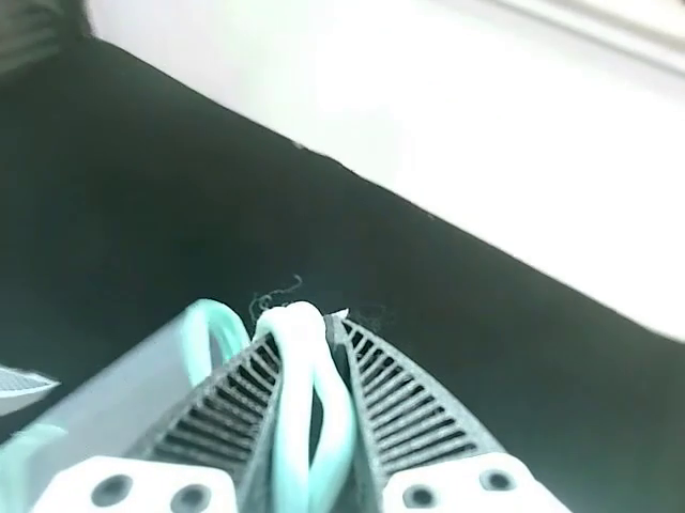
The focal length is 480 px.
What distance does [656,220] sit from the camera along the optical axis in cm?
40.7

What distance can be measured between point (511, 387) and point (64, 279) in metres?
0.419

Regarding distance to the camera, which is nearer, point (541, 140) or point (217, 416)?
point (217, 416)

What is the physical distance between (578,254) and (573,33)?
214 mm

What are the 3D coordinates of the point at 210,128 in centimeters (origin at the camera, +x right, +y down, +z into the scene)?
(-18.2, -16.1, 60.6)

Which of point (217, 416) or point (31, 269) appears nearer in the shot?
point (217, 416)

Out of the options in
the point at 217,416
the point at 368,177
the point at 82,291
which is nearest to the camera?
the point at 217,416

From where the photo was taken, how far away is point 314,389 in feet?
0.353

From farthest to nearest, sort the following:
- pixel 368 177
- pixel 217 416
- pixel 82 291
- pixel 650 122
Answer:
pixel 368 177, pixel 82 291, pixel 650 122, pixel 217 416

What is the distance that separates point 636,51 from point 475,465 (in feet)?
1.129

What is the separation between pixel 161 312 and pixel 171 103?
1.050 feet

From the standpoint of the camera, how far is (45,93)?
2.014 feet

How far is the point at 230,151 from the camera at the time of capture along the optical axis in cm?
58.4

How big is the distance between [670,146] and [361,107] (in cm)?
27.0

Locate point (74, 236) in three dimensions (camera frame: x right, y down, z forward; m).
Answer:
(-0.279, -0.020, 0.481)

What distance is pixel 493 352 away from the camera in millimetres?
450

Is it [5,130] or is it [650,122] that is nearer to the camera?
[650,122]

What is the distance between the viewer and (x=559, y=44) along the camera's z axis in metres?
0.348

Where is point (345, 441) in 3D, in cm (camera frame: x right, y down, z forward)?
(-0.2, 3.7, 9.6)

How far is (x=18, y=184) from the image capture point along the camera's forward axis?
1.691ft

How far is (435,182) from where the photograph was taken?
50.6cm

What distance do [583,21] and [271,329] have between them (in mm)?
328

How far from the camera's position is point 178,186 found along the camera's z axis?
1.770ft
